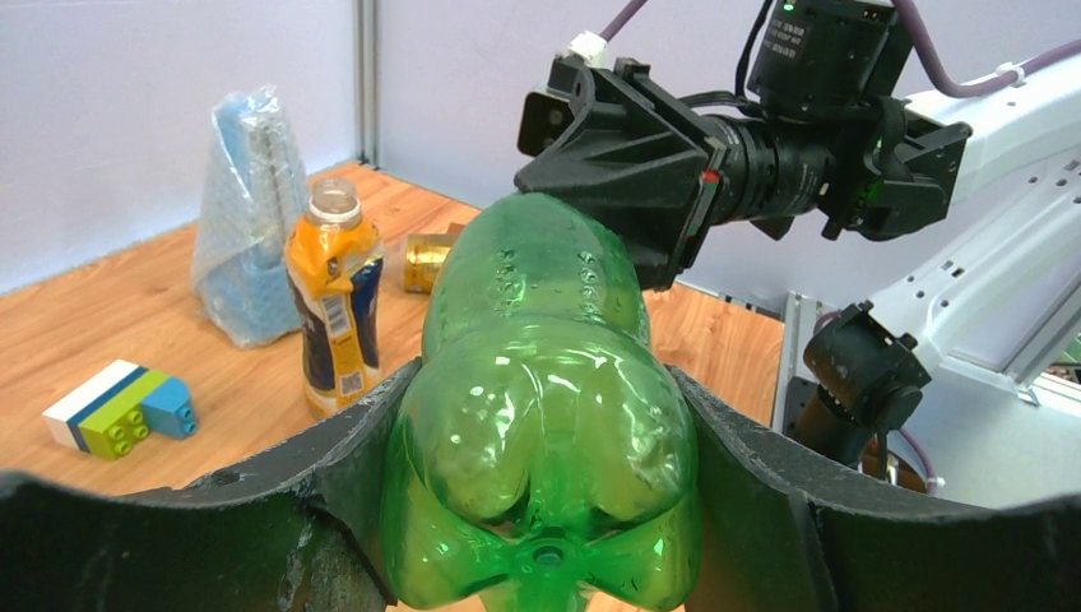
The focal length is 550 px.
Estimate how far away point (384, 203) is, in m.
0.801
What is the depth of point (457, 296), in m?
0.137
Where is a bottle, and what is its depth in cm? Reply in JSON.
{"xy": [335, 242], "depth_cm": 35.2}
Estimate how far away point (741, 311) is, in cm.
72.9
